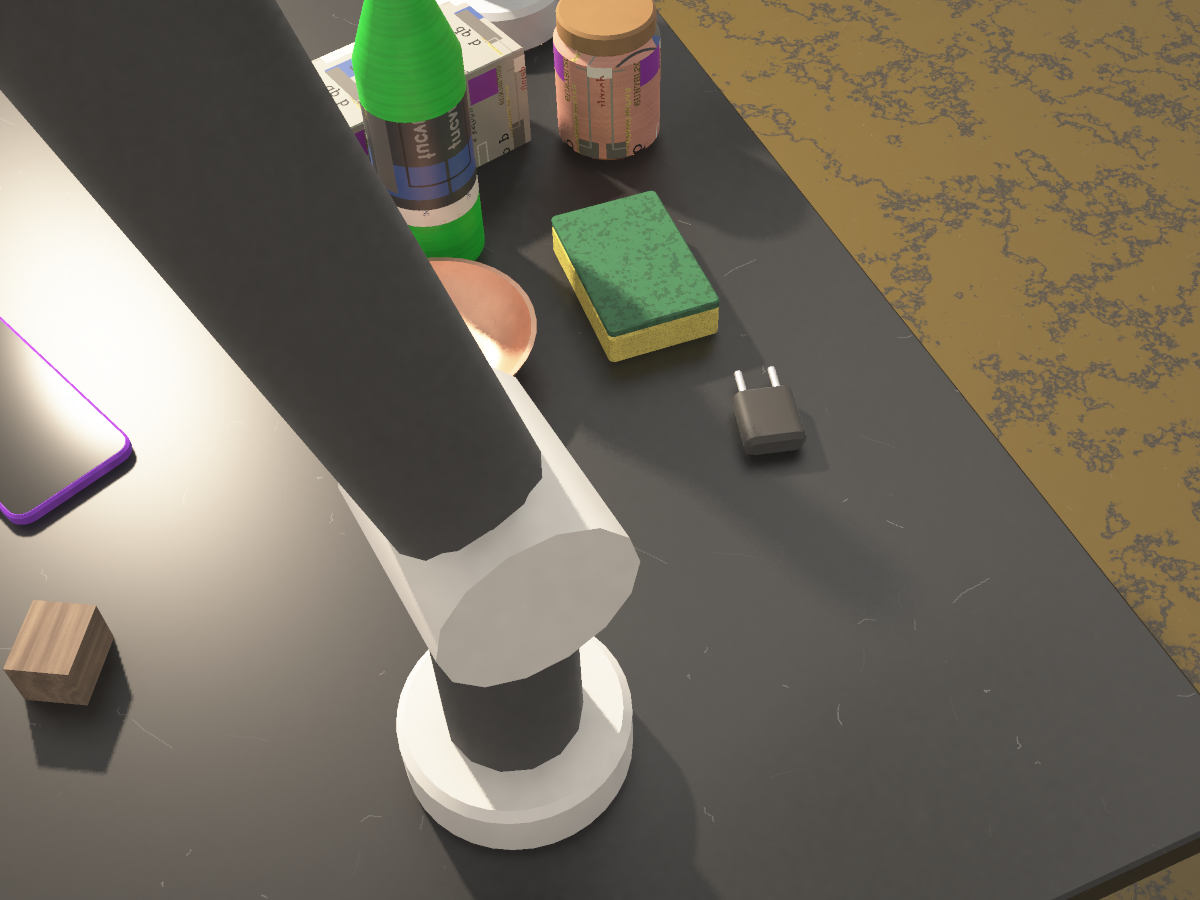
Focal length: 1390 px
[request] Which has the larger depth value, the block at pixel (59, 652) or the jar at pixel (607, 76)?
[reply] the jar
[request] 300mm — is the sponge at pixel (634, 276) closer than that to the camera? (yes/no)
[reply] no
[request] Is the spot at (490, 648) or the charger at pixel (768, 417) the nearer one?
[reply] the spot at (490, 648)
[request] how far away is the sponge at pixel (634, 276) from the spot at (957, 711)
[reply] 306mm
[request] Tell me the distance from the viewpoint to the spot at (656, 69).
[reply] 872mm
